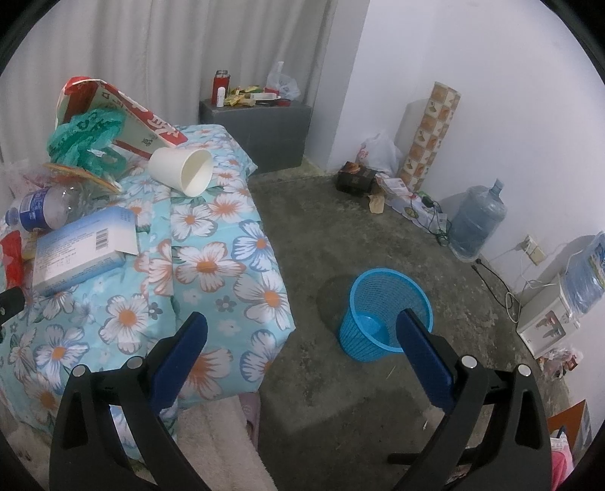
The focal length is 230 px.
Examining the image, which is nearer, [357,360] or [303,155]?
[357,360]

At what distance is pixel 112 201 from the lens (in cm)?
25.4

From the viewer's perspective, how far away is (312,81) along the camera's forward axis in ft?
3.937

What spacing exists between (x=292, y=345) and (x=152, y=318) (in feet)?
1.831

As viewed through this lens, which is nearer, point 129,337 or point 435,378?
point 435,378

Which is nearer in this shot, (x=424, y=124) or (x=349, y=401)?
(x=349, y=401)

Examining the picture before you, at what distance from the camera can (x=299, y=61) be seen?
112.4 centimetres

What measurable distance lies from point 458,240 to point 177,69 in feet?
5.693

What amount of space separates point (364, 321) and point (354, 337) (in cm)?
19.6

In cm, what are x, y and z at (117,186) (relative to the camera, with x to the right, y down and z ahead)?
(-27.1, -9.4, 25.8)

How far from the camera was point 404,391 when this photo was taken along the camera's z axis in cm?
59.5

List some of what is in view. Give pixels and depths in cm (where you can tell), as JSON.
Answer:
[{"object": "cup", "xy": [182, 170], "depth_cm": 26.1}, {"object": "blue mesh bin", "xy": [386, 314]}, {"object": "patterned roll", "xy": [431, 132], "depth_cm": 104.0}, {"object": "grey cabinet", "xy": [261, 132], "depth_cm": 107.7}]

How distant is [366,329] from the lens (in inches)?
28.95

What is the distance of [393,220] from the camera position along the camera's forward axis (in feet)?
3.937

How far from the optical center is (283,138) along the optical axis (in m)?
1.183

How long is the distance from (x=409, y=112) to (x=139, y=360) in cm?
176.1

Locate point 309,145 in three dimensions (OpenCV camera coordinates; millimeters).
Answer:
(65, -688, 1428)

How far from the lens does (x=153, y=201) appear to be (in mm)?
266
